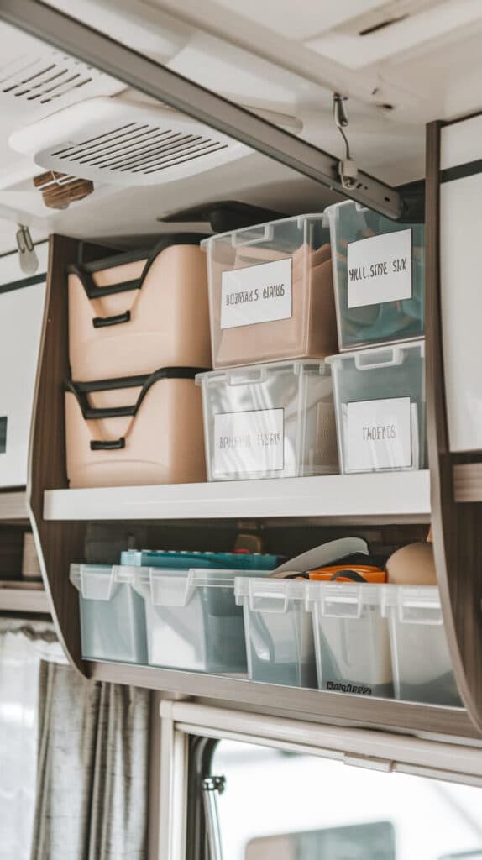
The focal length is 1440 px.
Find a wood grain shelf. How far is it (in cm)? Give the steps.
Position in the image: (292, 700)
Edges: (86, 665), (478, 733)
Apparent size = sqrt((478 - 86)^2 + (733 - 665)^2) = 398 px
Physical size ≈ 69.1 cm
Depth = focal length * physical size / apparent size = 1440 * 69.1 / 398 = 250.0 cm
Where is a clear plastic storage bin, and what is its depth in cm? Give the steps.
Position in the image: (375, 276)
Edges: (358, 204), (387, 342)
Apparent size = sqrt((387 - 358)^2 + (342 - 204)^2) = 141 px
Physical size ≈ 23.8 cm
Depth = focal length * physical size / apparent size = 1440 * 23.8 / 141 = 243.1 cm
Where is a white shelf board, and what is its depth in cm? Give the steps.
Position in the image: (254, 499)
Edges: (44, 506), (429, 492)
Apparent size = sqrt((429 - 44)^2 + (506 - 492)^2) = 385 px
Physical size ≈ 66.6 cm
Depth = focal length * physical size / apparent size = 1440 * 66.6 / 385 = 249.1 cm
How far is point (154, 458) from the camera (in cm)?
271.5
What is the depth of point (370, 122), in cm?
233.4
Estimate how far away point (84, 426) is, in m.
2.88
